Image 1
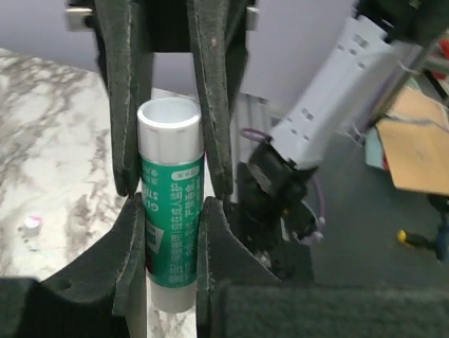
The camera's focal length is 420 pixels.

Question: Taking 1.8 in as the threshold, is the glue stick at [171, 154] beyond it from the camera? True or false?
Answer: true

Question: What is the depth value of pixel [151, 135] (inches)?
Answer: 4.3 in

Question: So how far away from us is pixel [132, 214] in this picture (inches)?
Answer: 4.7 in

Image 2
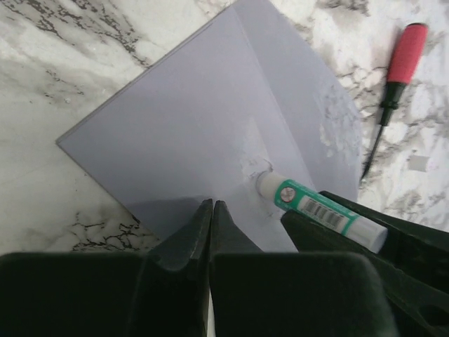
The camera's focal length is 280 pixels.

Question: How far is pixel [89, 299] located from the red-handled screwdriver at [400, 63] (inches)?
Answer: 12.4 in

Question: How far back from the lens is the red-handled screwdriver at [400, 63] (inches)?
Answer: 10.2 in

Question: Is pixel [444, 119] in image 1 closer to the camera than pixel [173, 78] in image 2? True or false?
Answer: false

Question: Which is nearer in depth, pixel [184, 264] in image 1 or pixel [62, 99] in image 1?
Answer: pixel [184, 264] in image 1

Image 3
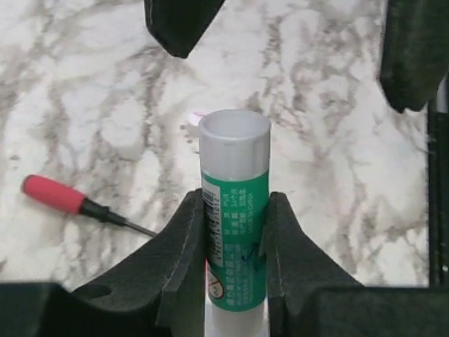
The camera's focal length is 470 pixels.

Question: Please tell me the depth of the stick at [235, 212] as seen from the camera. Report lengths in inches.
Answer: 5.1 in

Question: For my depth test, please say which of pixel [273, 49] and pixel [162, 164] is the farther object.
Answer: pixel [273, 49]

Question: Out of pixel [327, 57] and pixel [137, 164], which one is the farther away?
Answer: pixel [327, 57]

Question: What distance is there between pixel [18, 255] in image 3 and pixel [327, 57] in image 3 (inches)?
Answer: 16.3 in

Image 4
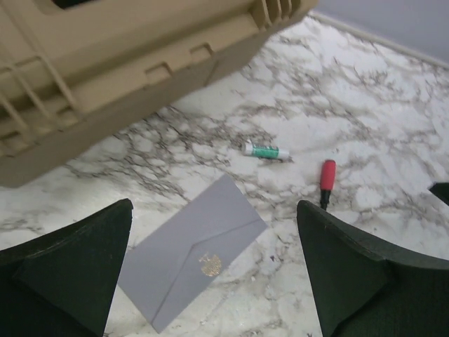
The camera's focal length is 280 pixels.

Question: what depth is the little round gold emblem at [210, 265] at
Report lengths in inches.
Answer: 16.0 in

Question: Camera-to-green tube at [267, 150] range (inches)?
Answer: 18.5 in

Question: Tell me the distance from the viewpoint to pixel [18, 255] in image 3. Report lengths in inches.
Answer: 16.6 in

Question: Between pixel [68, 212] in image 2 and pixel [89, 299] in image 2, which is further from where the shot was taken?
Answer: pixel [68, 212] in image 2

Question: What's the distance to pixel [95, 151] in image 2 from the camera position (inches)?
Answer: 4.7 in

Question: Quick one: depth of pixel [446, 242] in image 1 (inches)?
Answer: 28.8 in

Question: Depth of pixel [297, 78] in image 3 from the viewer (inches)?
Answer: 22.3 in

